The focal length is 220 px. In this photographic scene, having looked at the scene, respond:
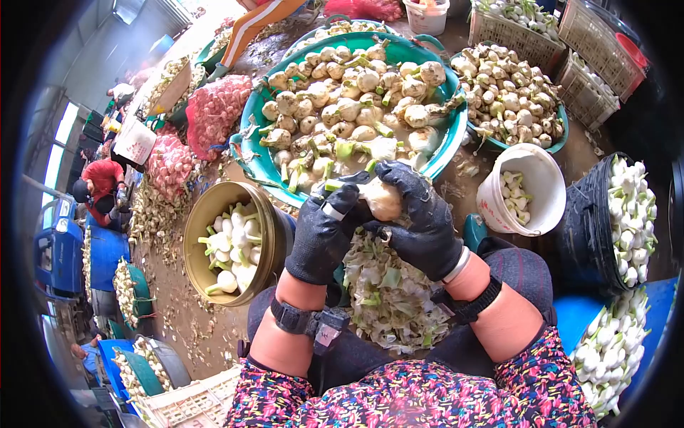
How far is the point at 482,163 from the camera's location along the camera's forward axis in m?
0.725

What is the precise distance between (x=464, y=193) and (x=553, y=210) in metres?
0.336

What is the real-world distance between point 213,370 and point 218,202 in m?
0.907

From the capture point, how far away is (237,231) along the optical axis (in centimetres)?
47.9

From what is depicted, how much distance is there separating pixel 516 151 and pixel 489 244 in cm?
28.0

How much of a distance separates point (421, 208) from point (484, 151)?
0.710 m

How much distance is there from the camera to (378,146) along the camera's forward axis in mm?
444

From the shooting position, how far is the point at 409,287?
524 millimetres

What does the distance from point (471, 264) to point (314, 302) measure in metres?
0.197

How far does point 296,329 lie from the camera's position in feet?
0.792

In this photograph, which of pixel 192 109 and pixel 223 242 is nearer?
pixel 223 242

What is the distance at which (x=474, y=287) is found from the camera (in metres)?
0.210

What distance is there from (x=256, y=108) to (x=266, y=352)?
57.3 centimetres

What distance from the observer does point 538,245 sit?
0.568 meters

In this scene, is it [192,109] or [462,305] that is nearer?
[462,305]

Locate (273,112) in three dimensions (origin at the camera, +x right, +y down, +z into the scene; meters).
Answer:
(-0.214, -0.269, 0.517)

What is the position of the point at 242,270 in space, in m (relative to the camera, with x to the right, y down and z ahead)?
(-0.272, 0.141, 0.475)

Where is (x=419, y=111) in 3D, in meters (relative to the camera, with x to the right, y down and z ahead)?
(0.134, -0.207, 0.403)

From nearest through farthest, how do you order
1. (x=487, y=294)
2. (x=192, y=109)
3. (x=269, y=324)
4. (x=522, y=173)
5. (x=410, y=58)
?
(x=487, y=294) < (x=269, y=324) < (x=410, y=58) < (x=522, y=173) < (x=192, y=109)

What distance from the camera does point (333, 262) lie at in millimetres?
264

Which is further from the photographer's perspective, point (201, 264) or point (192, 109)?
point (192, 109)

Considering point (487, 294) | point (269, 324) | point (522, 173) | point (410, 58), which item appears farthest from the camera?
point (522, 173)

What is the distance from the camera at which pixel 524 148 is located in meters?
0.472
